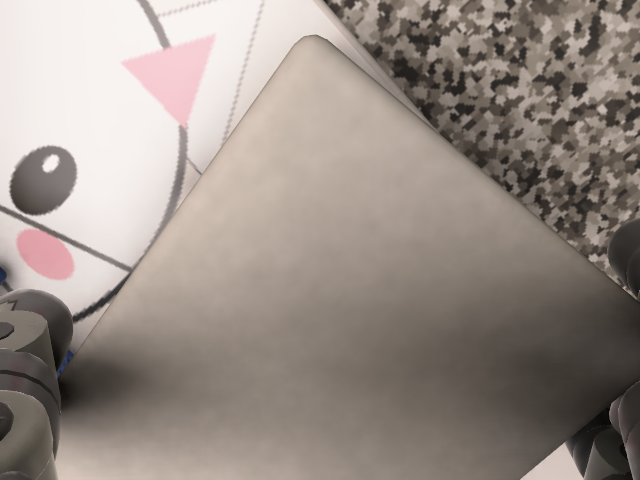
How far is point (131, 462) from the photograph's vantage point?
0.135 metres

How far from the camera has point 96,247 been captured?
9.92 inches

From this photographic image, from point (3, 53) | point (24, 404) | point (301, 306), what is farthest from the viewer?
point (3, 53)

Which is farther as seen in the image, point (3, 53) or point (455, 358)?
point (3, 53)

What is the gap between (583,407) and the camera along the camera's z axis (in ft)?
0.415

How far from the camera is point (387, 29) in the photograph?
22.3 centimetres

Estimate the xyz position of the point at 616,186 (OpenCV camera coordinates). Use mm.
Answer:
(146, -26, 245)

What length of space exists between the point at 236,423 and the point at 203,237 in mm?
52

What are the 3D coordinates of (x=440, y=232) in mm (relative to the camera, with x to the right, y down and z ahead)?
(27, -2, 111)

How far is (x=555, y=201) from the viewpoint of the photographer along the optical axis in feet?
0.813

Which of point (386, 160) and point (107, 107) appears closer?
point (386, 160)

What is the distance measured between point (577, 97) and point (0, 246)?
0.292m

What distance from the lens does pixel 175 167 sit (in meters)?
0.237

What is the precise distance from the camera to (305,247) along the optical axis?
0.113 meters

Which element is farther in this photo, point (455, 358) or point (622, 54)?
point (622, 54)

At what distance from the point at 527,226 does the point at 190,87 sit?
16.9 centimetres

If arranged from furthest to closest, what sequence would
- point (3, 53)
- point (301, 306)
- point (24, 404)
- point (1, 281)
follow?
1. point (1, 281)
2. point (3, 53)
3. point (301, 306)
4. point (24, 404)

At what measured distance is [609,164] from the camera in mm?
241

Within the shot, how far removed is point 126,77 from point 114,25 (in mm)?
22

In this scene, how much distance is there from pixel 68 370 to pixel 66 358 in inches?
6.15

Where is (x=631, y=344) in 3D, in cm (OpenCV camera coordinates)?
(7.6, 2.5, 12.0)

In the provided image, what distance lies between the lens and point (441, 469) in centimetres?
13.4

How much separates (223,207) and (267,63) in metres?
0.131
